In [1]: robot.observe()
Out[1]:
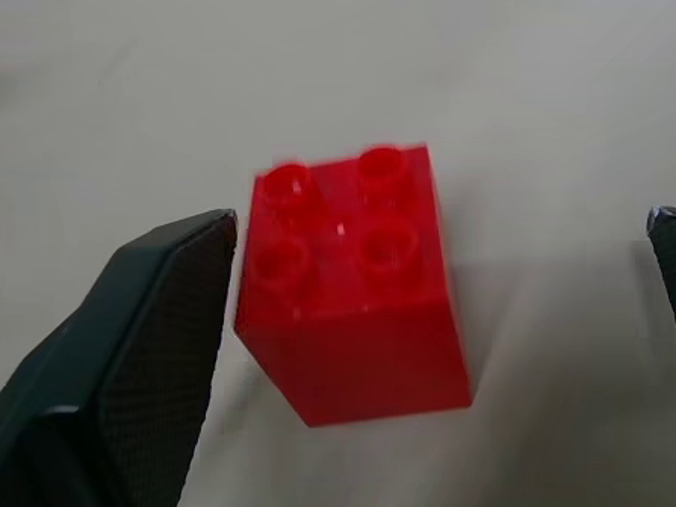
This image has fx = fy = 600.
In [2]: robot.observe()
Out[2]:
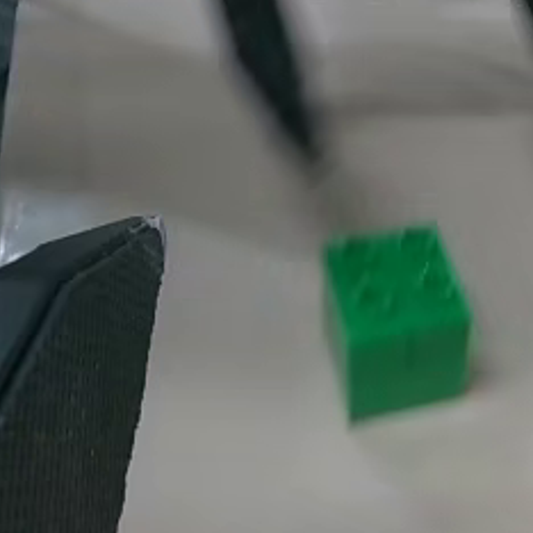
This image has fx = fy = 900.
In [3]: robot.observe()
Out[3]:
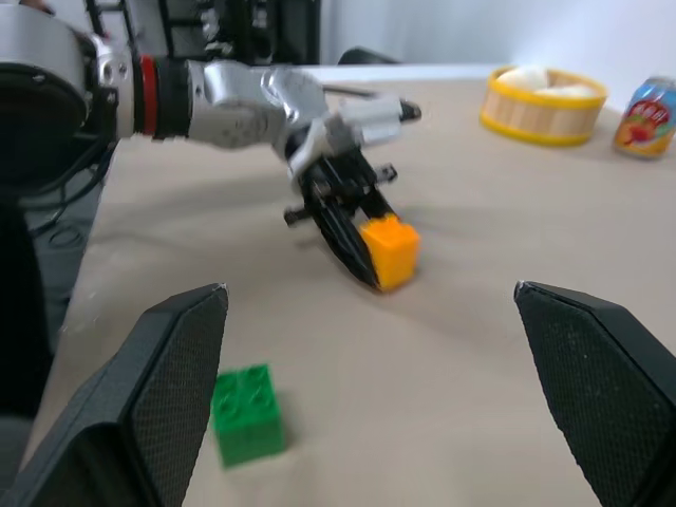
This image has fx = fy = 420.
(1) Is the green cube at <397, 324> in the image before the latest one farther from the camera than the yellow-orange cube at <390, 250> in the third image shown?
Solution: No
